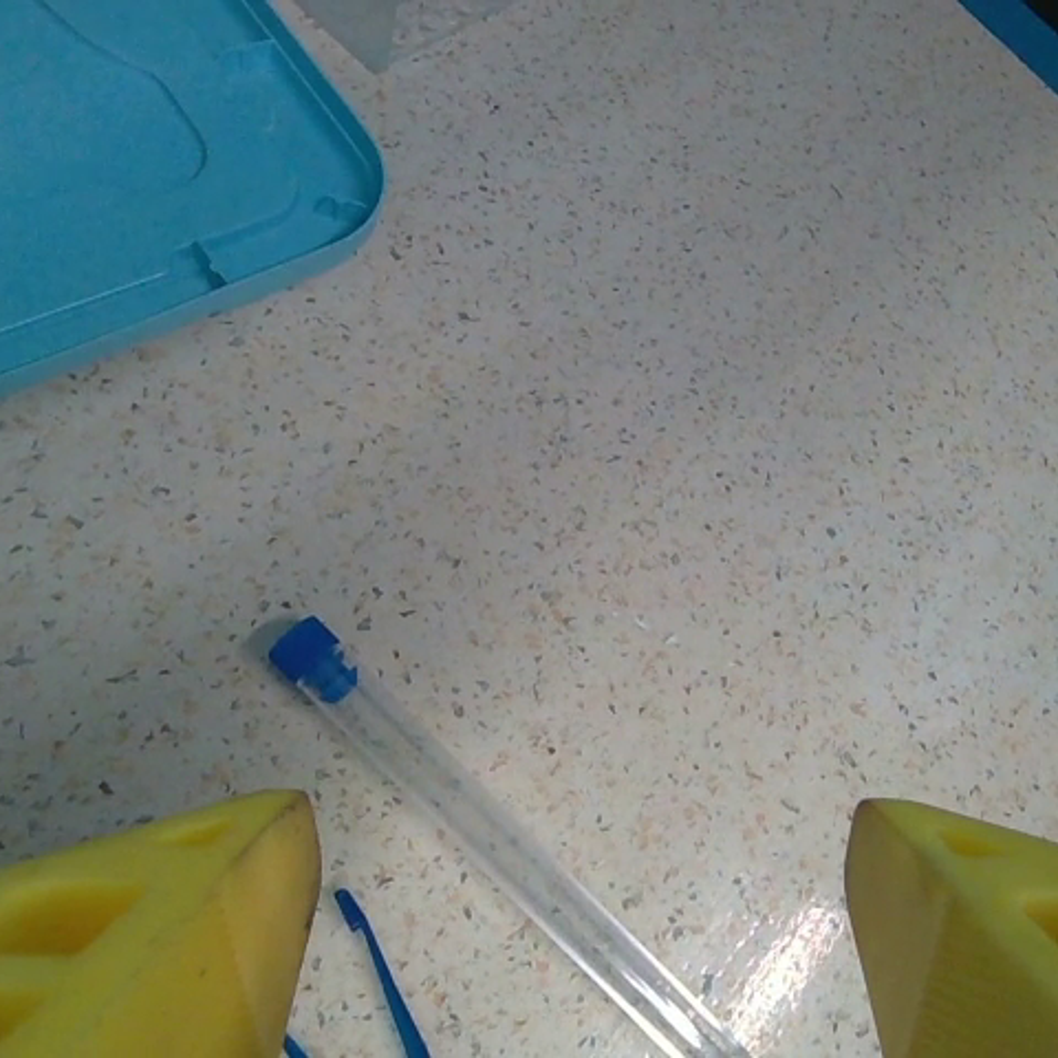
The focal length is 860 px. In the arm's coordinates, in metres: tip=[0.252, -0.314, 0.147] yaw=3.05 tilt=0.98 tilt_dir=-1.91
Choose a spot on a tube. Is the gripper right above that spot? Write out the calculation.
Tube: pixel (481, 818)
Going straight down, the gripper lands at: (398, 904)
Gap right in the picture ≈ 0.018 m
Gap up in the picture ≈ 0.020 m
Picture right, in the arm's axes = (cos(yaw), sin(yaw)) = (cos(3.05), sin(3.05)) = (-0.996, 0.091)
Picture up, in the arm's axes = (-sin(yaw), cos(yaw)) = (-0.091, -0.996)
Move = gap right × picture right + gap up × picture up = 0.018 × (-0.996, 0.091) + 0.020 × (-0.091, -0.996) = (-0.020, -0.018) m
Target = tip + move = (0.252, -0.314) + (-0.020, -0.018) = (0.232, -0.332) m
Distance to move = √((-0.020)² + (-0.018)²) = 0.027 m
Lined up (within 0.02 m)? 0.027 ≥ 0.02, so no
